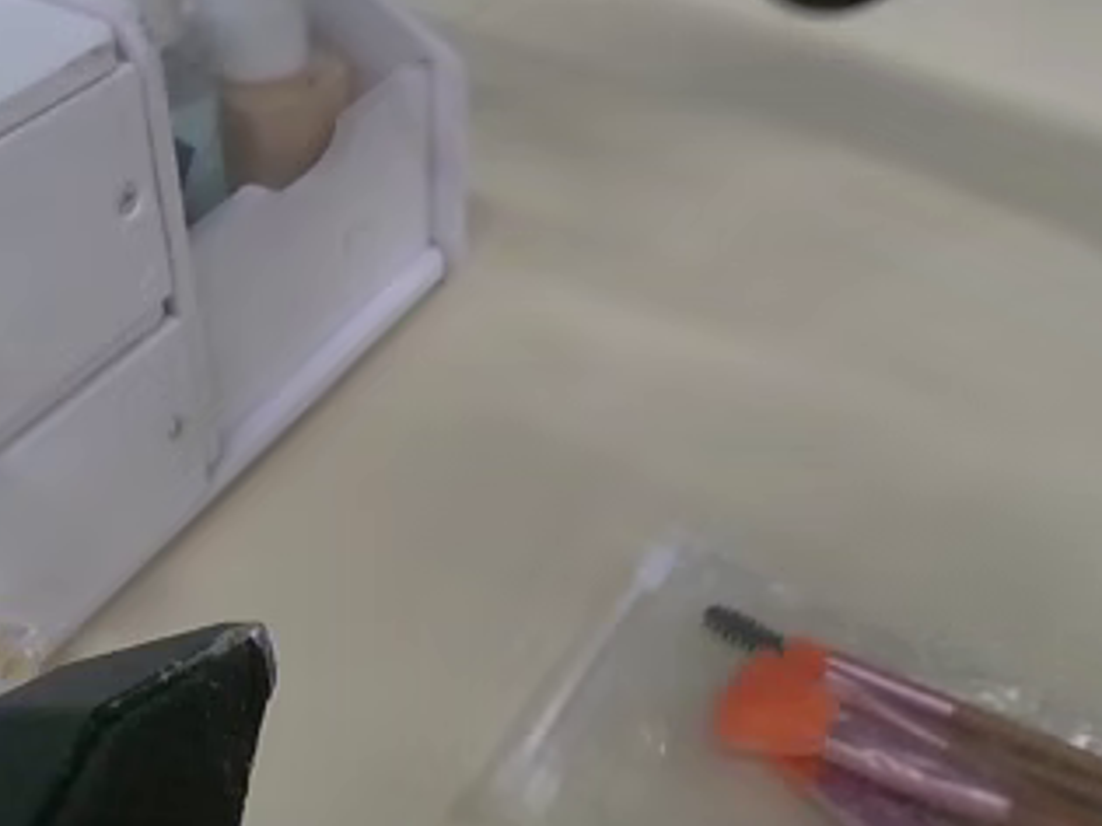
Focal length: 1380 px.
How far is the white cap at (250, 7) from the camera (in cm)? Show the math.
True size ≈ 2.4 cm
Edge pixels: (197, 14), (301, 1)
Size in the image = √((301 − 197)² + (14 − 1)²) = 105 px
Distance = focal length × true size / size in the image = 1380 × 2.4 / 105 = 31.5 cm
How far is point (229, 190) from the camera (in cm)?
32.8
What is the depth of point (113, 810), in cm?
7.2
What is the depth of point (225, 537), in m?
0.340
